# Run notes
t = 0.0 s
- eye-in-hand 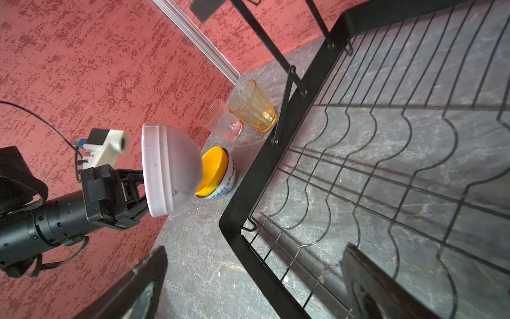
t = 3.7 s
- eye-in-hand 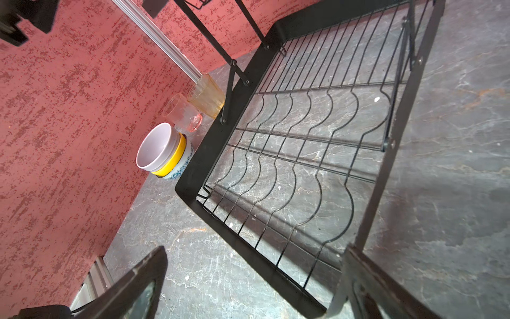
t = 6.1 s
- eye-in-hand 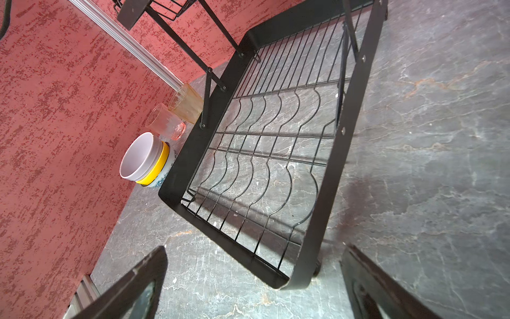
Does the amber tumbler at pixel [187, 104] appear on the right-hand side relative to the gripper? no
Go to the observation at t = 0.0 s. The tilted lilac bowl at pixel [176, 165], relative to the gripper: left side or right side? Left, as far as I can tell.
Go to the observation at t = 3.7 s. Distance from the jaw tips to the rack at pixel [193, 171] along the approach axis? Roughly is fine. 23 cm from the fingertips.
